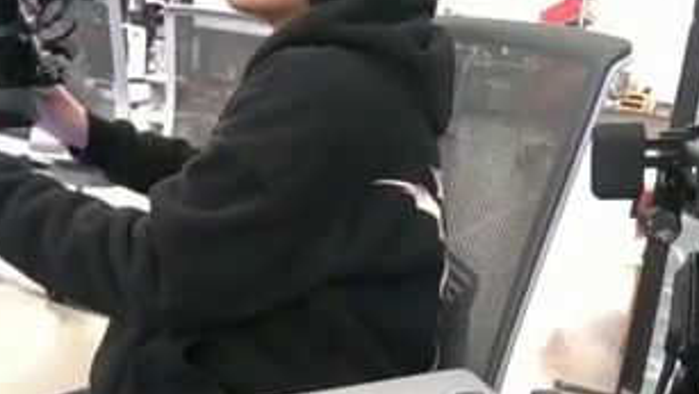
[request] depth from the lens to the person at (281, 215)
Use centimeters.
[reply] 51.2 centimeters
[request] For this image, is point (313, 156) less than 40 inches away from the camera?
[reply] yes
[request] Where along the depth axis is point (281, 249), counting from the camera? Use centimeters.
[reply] 51.3 centimeters
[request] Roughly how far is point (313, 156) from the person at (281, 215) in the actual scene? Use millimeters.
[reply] 47 millimeters
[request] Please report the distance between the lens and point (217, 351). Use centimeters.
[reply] 51.7 centimeters
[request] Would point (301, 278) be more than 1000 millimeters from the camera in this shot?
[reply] no
